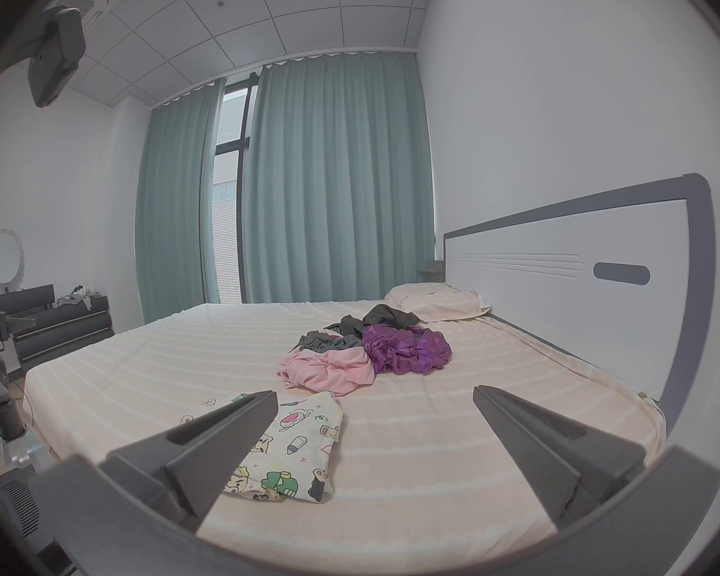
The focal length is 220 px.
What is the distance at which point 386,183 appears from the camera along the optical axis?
5.654ft

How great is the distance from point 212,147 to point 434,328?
2583 mm

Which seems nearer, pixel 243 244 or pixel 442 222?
pixel 442 222

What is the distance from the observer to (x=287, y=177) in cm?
173.4

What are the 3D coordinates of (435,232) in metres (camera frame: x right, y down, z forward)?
(0.644, -0.474, 1.752)

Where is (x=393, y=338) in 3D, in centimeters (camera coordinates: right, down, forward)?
(9.0, 13.6, 57.0)

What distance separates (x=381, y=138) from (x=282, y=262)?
140.3 centimetres

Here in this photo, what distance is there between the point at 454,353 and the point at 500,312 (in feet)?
1.197

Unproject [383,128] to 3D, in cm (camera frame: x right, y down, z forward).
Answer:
(19.6, -141.7, 164.1)

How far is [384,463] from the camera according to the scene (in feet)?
0.900

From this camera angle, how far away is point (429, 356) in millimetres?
546

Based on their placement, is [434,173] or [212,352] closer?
[212,352]

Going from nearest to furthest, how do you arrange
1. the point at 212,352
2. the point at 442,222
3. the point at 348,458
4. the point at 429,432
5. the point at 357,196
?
the point at 348,458 → the point at 429,432 → the point at 212,352 → the point at 442,222 → the point at 357,196

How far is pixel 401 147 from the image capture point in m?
1.677

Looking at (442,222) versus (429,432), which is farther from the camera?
(442,222)

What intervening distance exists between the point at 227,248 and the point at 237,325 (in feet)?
4.198

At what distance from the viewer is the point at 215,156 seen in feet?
5.965

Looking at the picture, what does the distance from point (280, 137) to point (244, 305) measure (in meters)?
1.513

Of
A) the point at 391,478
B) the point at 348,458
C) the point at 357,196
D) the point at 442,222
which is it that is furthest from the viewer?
the point at 357,196

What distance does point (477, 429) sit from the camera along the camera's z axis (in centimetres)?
31.4

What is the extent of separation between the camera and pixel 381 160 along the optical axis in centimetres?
169.0

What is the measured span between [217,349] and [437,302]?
0.944 m

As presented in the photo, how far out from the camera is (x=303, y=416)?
345 mm
